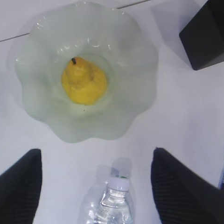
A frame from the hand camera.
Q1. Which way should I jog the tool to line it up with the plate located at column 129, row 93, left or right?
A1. The answer is right.

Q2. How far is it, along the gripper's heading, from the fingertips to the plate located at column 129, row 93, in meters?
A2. Something like 0.256 m.

